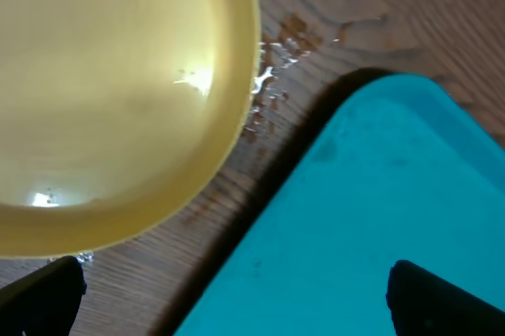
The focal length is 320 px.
### How far into the scene is the yellow plate at (88,78), counting from the camera in millimeters? Answer in JSON.
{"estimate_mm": 149}

### Fingertips: closer than 70 mm to the turquoise plastic tray at (406,189)? Answer in JSON.
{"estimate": false}

### From the wrist camera's point of view, how high or low is the yellow plate at (88,78) relative to the gripper's aim in millimeters? Answer in JSON. Use signs: + is up.
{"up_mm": 42}

### Lateral offset, tool tip to the yellow plate at (88,78) in millimeters? Answer in JSON. Count right as positive.
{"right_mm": -69}

